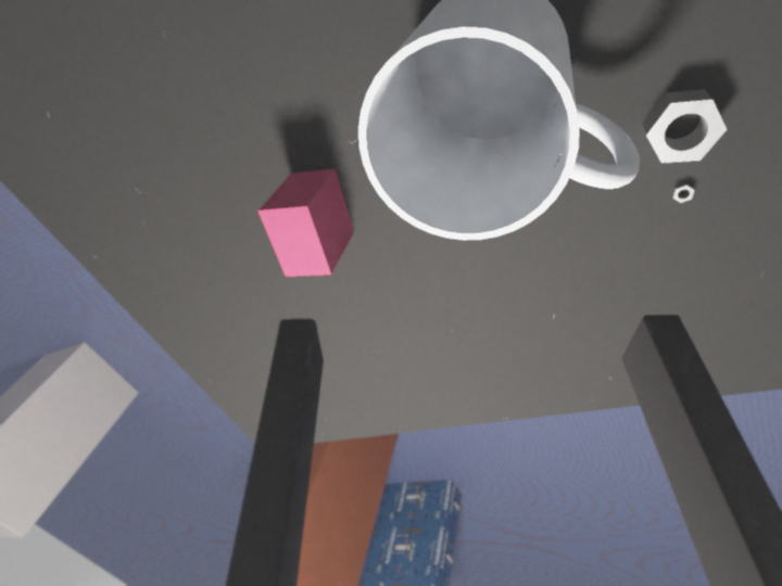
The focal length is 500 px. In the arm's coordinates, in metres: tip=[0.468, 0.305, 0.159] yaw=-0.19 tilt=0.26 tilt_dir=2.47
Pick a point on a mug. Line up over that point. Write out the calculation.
Mug: at (482, 120)
Where the gripper would land: (511, 105)
Offset right in the image ≈ -0.015 m
Offset up in the image ≈ -0.010 m
Image right, in the arm's axes = (cos(yaw), sin(yaw)) = (cos(-0.19), sin(-0.19)) = (0.982, -0.189)
Image up, in the arm's axes = (-sin(yaw), cos(yaw)) = (0.189, 0.982)
Move = offset right × image right + offset up × image up = -0.015 × (0.982, -0.189) + (-0.010) × (0.189, 0.982) = (-0.017, -0.007) m
Goal = tip + move = (0.468, 0.305) + (-0.017, -0.007) = (0.451, 0.298) m
Length of the move = √((-0.017)² + (-0.007)²) = 0.018 m
Lined up already (within 0.02 m)? 0.018 < 0.02, so yes
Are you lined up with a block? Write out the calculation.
Block: at (307, 223)
Where the gripper would land: (511, 105)
Offset right in the image ≈ -0.114 m
Offset up in the image ≈ -0.063 m
Image right, in the arm's axes = (cos(yaw), sin(yaw)) = (cos(-0.19), sin(-0.19)) = (0.982, -0.189)
Image up, in the arm's axes = (-sin(yaw), cos(yaw)) = (0.189, 0.982)
Move = offset right × image right + offset up × image up = -0.114 × (0.982, -0.189) + (-0.063) × (0.189, 0.982) = (-0.124, -0.040) m
Goal = tip + move = (0.468, 0.305) + (-0.124, -0.040) = (0.344, 0.265) m
Length of the move = √((-0.124)² + (-0.040)²) = 0.130 m
Lined up (within 0.02 m)? 0.130 ≥ 0.02, so no
